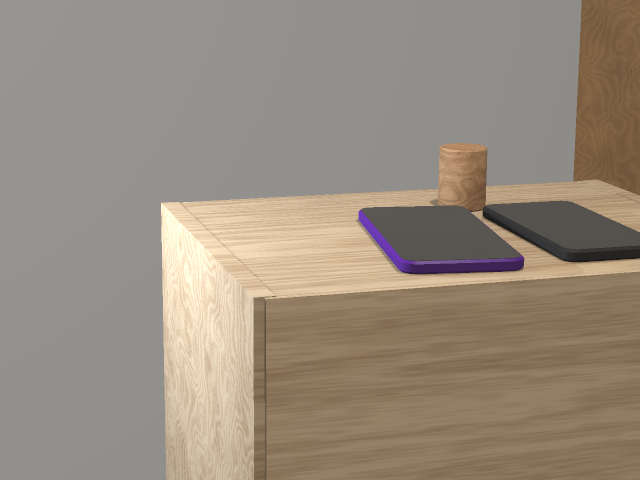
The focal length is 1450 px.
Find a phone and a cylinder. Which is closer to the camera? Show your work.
Phone: at (438, 240), depth: about 91.4 cm
Cylinder: at (462, 175), depth: about 103.1 cm
Compare the depths: 91.4 < 103.1
Closer to the camera: phone
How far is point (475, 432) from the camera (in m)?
0.864
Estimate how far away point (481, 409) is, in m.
0.862
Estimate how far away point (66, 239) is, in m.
3.475
